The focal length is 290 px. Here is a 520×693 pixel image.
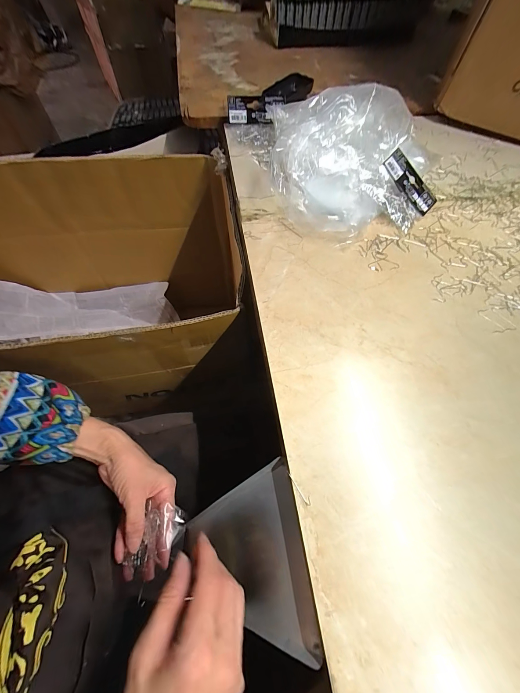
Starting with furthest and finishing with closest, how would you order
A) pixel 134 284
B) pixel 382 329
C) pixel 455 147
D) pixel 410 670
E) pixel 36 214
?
pixel 134 284 > pixel 36 214 > pixel 455 147 > pixel 382 329 > pixel 410 670

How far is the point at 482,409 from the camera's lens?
296mm

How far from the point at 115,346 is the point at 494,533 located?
0.455 m

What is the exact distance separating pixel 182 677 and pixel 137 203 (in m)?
0.678

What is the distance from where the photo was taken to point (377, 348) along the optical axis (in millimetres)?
327

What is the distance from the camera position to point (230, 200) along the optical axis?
1.548ft

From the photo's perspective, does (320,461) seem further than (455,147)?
No

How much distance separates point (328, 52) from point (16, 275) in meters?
0.868

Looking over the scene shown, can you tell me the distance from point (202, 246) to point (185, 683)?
2.292ft

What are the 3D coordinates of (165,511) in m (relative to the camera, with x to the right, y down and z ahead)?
(-0.108, 0.189, 0.327)

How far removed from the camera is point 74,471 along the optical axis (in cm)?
38.8

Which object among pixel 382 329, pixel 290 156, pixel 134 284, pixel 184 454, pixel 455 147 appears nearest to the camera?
pixel 382 329

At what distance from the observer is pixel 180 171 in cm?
53.6

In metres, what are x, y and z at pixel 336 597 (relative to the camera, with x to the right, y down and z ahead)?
(0.060, 0.195, 0.222)

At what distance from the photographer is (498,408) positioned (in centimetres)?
29.7

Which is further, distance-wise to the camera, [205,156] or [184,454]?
[205,156]

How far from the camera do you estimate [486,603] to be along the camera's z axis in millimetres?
224

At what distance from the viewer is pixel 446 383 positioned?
0.307 metres

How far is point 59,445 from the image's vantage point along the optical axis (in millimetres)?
320

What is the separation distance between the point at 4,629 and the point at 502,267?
2.049 feet

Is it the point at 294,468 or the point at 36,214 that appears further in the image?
the point at 36,214

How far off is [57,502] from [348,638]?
307 mm

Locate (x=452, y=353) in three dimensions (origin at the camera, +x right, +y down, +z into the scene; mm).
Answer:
(218, 8, 325)
